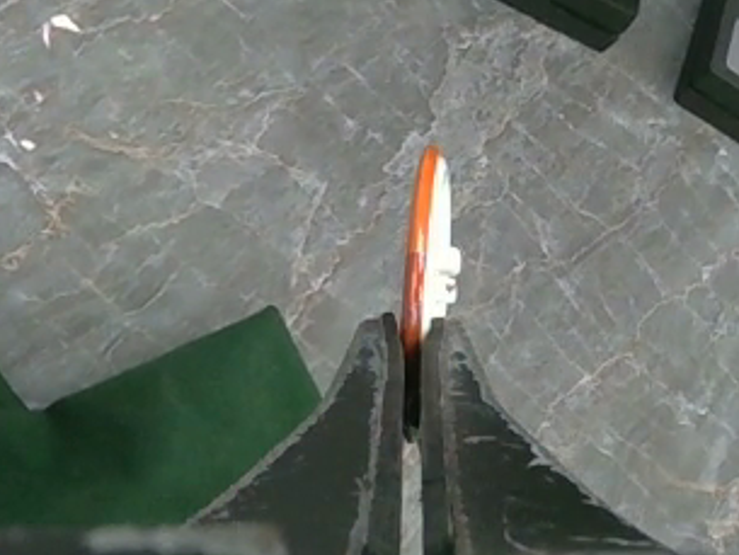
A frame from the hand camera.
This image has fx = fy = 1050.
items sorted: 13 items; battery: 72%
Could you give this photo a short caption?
Gripper holding a thin object over grey stone
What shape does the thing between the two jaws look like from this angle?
Thin and narrow, with a rounded tip
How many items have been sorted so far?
13 items
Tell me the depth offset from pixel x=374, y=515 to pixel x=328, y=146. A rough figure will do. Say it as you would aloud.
Two hundred thirty-seven millimetres
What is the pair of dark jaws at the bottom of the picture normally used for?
They are used for gripping and picking up objects.
